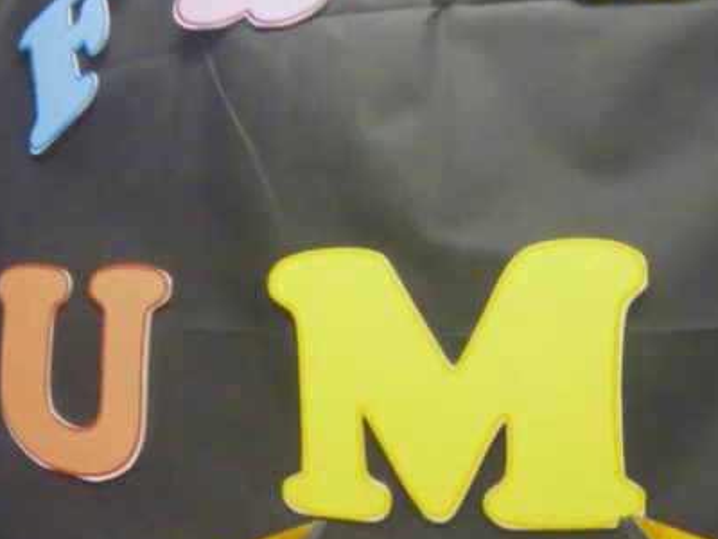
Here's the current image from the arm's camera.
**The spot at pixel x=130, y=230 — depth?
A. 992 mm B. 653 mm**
B

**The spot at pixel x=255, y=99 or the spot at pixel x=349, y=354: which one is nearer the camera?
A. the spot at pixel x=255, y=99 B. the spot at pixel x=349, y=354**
B

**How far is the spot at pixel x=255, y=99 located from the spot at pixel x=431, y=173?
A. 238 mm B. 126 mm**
A

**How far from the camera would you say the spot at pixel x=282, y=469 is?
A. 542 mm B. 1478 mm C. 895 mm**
A

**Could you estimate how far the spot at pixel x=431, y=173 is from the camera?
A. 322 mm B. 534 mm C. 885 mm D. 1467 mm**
B

